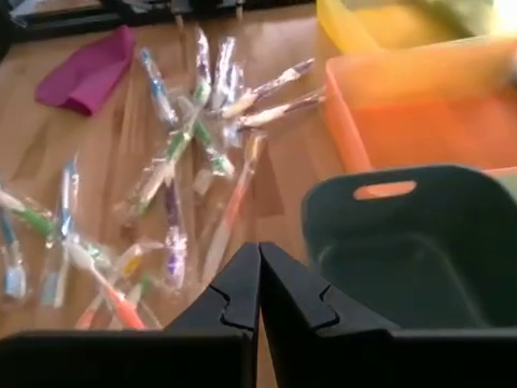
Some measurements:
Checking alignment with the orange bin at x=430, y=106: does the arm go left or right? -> Right.
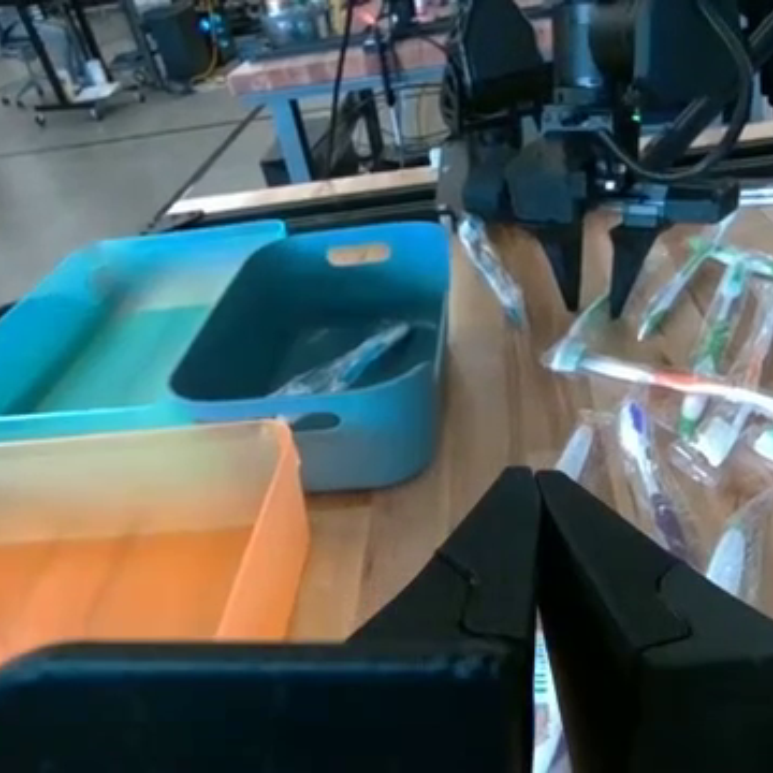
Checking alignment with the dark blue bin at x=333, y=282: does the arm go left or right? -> Left.
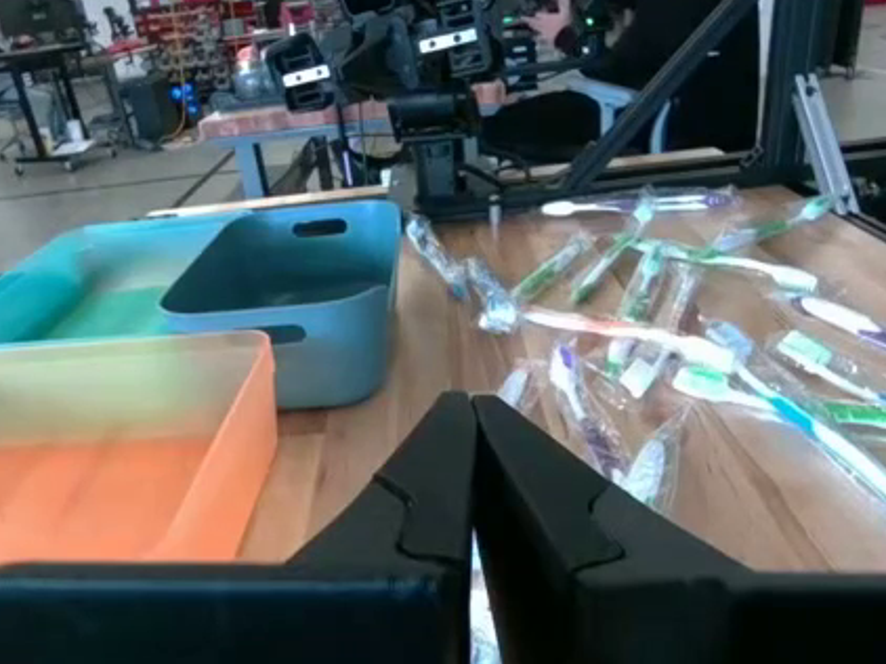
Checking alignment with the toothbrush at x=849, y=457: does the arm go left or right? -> Right.
